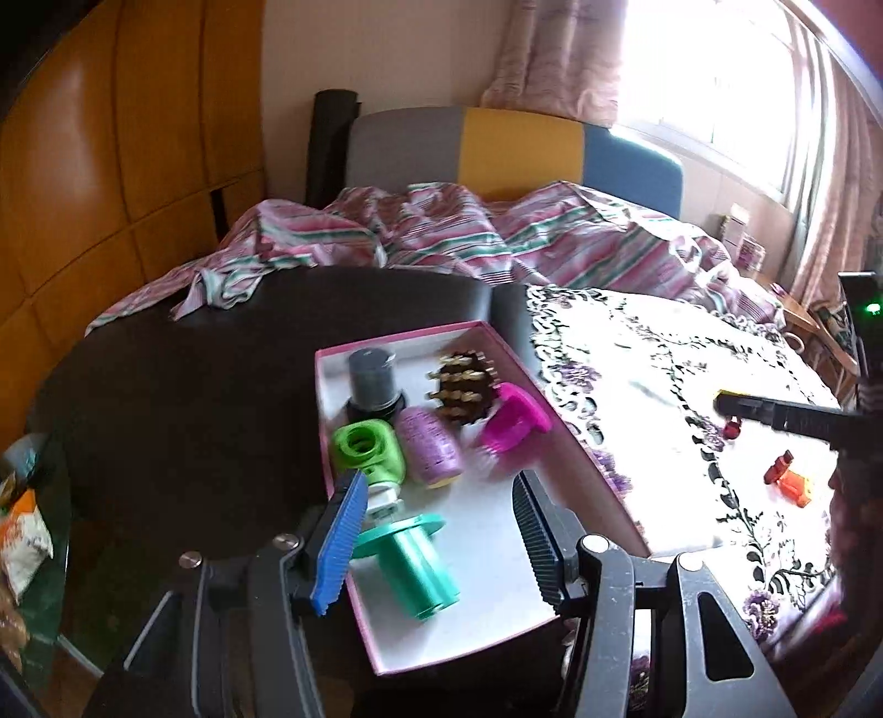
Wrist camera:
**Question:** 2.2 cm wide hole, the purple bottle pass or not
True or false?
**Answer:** false

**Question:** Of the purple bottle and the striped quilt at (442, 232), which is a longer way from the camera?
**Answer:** the striped quilt

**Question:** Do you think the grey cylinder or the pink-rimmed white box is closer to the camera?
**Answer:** the grey cylinder

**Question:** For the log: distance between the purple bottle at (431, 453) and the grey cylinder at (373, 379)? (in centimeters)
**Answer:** roughly 7.6 cm

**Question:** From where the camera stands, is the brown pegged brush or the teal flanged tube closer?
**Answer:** the teal flanged tube

